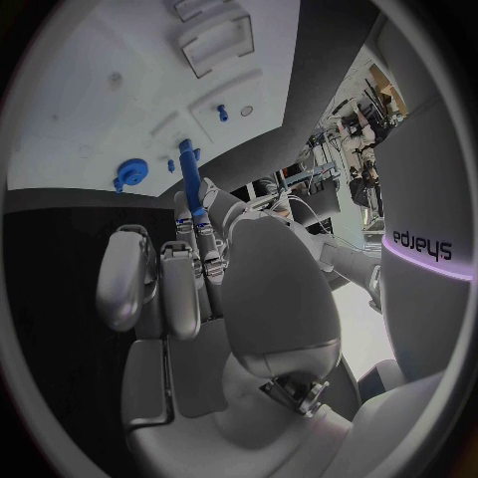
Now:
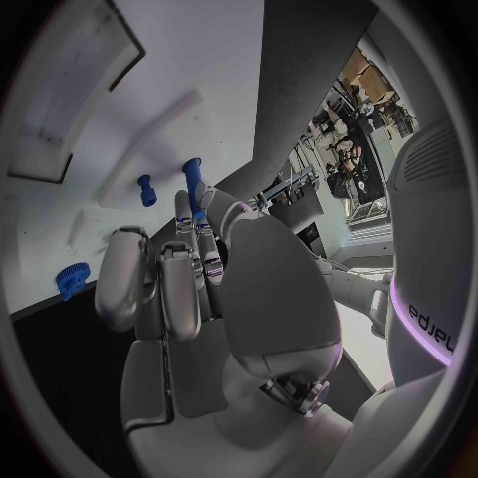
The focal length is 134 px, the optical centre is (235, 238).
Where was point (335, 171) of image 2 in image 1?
[358, 176]
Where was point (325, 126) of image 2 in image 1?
[353, 129]
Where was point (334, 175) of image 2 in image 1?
[357, 180]
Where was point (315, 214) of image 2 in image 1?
[332, 210]
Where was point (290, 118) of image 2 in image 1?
[310, 100]
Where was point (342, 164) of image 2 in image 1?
[366, 170]
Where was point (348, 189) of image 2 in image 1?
[368, 197]
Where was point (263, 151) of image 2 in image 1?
[290, 122]
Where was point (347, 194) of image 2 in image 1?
[367, 202]
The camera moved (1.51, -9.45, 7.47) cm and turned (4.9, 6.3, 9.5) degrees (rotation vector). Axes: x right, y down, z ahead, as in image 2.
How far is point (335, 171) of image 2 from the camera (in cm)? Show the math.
Same point in image 1: (358, 176)
Lens distortion: too large to triangulate
Estimated depth ≈ 213.8 cm
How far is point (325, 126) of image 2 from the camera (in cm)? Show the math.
Same point in image 1: (353, 129)
Lens distortion: too large to triangulate
Estimated depth ≈ 176.1 cm
